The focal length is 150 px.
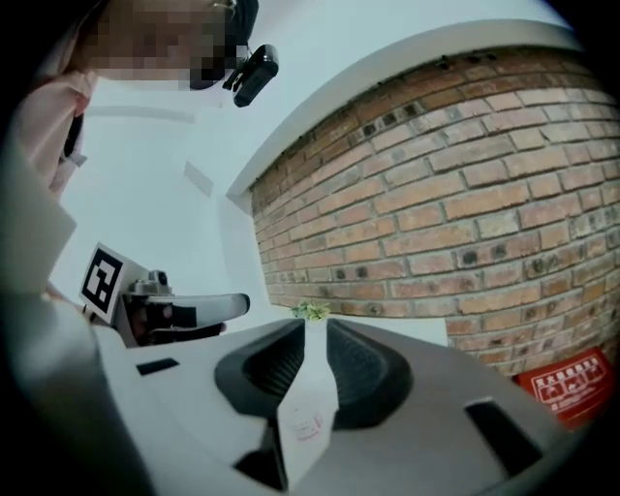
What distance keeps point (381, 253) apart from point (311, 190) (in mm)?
335

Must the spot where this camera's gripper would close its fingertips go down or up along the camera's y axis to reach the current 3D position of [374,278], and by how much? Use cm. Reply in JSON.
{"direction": "down", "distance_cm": 4.3}

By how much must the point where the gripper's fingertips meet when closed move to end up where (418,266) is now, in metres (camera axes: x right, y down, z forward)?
(0.271, 0.000, 0.219)

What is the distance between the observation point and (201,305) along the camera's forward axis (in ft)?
0.34

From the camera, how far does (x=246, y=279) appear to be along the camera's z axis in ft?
2.43

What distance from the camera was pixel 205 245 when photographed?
27.35 inches

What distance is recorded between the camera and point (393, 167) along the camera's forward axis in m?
0.34

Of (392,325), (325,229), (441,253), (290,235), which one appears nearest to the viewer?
(441,253)

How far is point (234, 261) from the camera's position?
71.9 cm

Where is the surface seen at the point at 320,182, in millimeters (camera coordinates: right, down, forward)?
(20, -228, 499)

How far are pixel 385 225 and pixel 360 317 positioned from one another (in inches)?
11.77

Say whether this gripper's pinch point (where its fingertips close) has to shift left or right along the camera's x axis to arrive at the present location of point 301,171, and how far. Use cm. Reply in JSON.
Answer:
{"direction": "left", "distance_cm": 4.5}

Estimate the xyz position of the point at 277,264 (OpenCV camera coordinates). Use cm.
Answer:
(-18.4, 9.4, 70.7)

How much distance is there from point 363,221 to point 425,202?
0.574 feet

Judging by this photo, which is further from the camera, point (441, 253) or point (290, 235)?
point (290, 235)

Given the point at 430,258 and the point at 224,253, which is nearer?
the point at 430,258

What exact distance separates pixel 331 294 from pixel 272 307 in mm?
387

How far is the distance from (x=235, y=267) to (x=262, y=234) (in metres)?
0.23

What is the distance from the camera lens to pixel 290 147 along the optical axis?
0.58 meters

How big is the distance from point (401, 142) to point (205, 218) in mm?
973

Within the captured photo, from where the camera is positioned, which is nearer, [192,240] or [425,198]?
[425,198]

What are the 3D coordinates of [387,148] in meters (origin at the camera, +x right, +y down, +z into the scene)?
(0.205, -0.272, 0.337)

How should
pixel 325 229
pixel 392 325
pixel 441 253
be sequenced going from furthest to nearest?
pixel 325 229 → pixel 392 325 → pixel 441 253

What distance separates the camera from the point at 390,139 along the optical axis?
32.6 centimetres

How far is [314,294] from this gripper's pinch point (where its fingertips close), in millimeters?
478

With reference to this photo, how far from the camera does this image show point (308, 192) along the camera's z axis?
0.54 metres

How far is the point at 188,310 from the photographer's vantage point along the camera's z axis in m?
0.10
